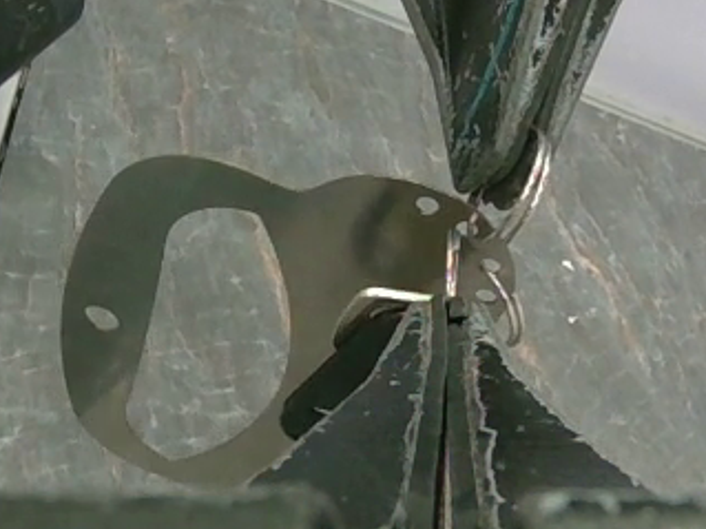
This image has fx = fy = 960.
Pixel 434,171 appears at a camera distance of 675 mm.
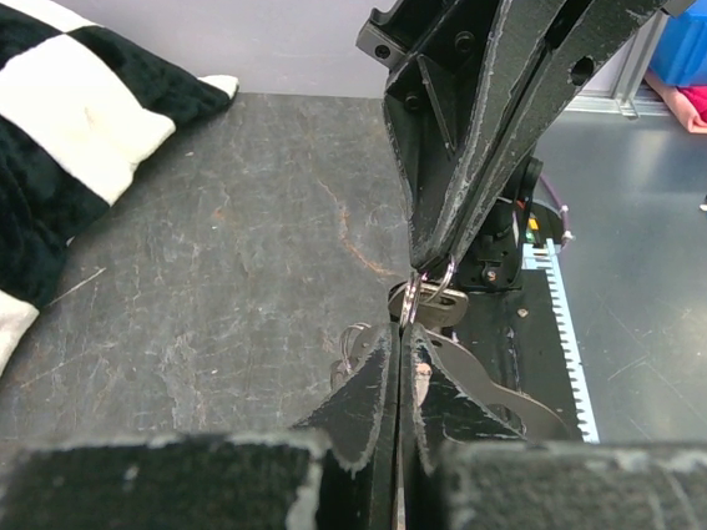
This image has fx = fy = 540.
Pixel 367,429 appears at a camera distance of 80 mm.
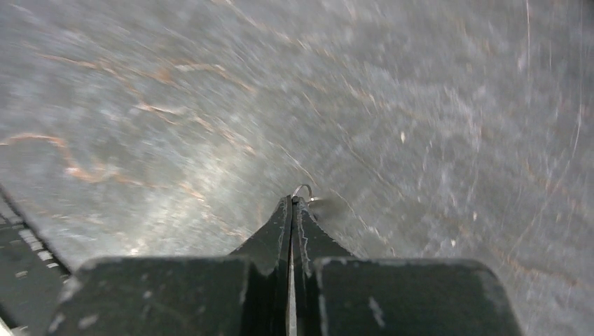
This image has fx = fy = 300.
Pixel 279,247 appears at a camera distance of 85 mm.
